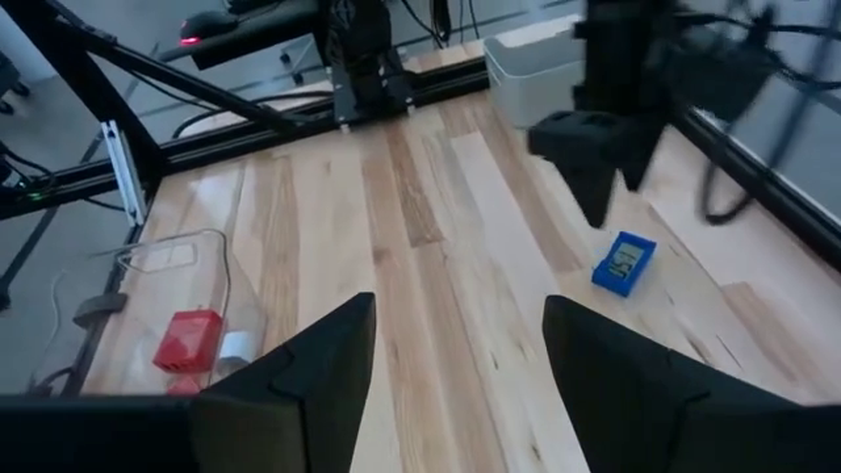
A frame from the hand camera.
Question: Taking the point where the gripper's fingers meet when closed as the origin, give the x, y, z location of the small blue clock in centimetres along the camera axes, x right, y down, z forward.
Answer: (17.3, 1.1, 28.6)

